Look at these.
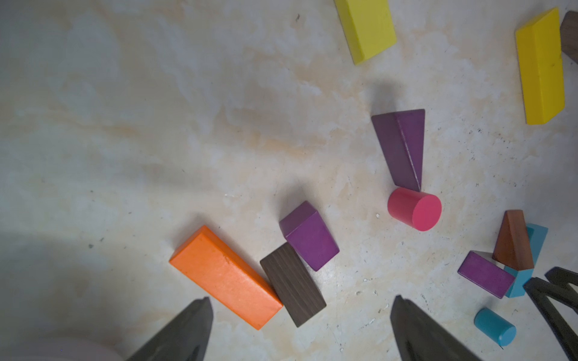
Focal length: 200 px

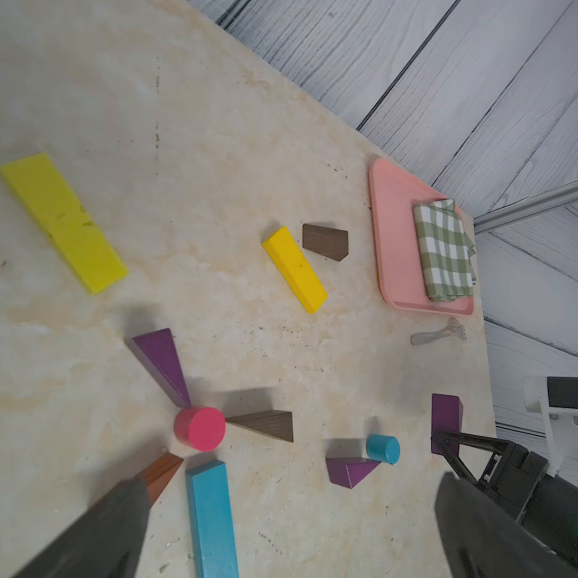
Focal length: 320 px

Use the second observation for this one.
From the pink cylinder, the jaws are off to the right as seen in the photo.
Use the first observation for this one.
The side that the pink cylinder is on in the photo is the right.
